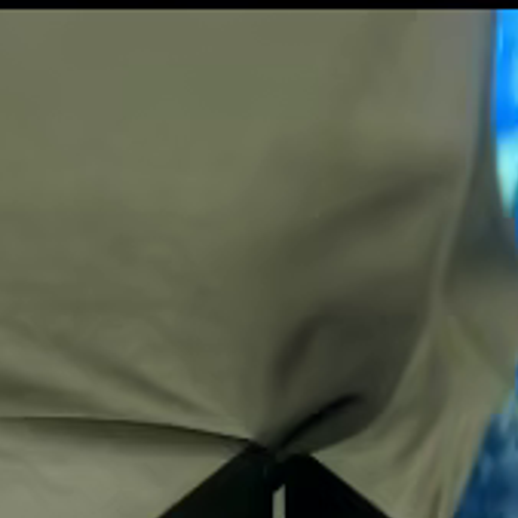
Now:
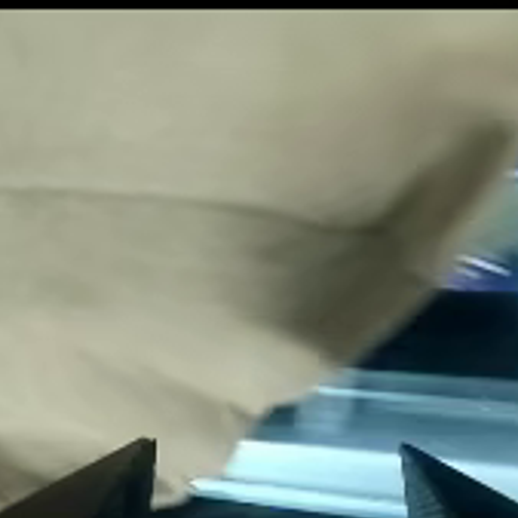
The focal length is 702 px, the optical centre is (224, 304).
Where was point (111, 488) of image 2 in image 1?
on the gripper
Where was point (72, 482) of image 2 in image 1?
on the gripper
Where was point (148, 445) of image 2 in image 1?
on the gripper
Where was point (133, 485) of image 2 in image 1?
on the gripper
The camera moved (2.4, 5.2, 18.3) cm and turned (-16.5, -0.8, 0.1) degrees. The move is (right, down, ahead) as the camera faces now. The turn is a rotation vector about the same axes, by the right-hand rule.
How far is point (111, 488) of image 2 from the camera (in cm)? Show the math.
Same point in image 1: it moves with the camera, so can't triangulate
Estimated depth ~ 13.2 cm
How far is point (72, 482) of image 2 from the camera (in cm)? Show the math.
Same point in image 1: it moves with the camera, so can't triangulate
Estimated depth ~ 13.2 cm
